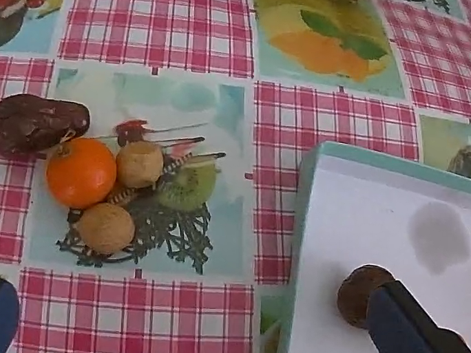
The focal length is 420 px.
depth to the small orange seen at 80,171:
199 mm
direct distance the white tray seen at 452,237–the dark brown wrinkled fruit seen at 356,290:
109 mm
width across the small orange seen at 80,171:
35 mm
deeper of the white tray seen at 452,237 and the dark brown wrinkled fruit seen at 356,290:
the white tray
